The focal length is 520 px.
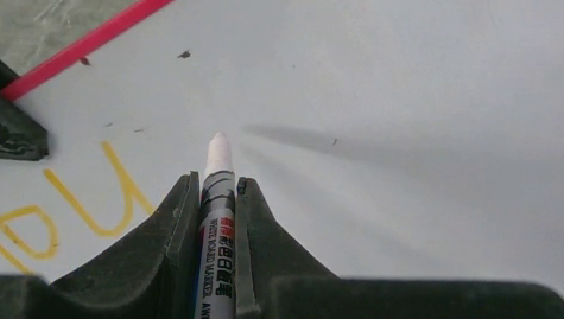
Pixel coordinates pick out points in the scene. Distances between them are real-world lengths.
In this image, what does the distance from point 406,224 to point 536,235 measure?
0.198 ft

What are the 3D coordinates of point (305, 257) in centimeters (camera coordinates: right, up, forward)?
(0.4, -1.7, 9.0)

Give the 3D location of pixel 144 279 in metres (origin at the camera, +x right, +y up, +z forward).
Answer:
(-0.020, -0.018, 0.076)

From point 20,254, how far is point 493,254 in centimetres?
22.4

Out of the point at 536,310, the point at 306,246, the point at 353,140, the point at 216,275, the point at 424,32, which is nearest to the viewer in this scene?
the point at 536,310

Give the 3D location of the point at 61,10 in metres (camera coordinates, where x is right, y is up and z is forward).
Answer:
(-0.195, 0.131, 0.431)

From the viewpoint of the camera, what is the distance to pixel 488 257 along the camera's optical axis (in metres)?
0.252

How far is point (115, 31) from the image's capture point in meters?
0.185

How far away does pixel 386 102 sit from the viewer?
20.9 centimetres

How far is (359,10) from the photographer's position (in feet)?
0.619

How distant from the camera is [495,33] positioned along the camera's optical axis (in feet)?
0.643

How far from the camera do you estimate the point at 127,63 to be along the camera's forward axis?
19.2 cm

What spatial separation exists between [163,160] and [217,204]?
3.60 inches

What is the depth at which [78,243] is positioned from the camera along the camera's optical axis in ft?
0.785

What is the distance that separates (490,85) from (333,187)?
0.248 ft

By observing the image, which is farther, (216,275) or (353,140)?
(353,140)

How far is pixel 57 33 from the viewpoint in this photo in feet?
1.409

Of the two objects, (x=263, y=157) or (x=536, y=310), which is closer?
(x=536, y=310)

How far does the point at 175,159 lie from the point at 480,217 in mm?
138

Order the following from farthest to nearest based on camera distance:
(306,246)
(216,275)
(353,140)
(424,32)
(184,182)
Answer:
(306,246)
(353,140)
(424,32)
(184,182)
(216,275)

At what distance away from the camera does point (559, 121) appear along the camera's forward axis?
216 millimetres

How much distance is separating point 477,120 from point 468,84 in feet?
0.056
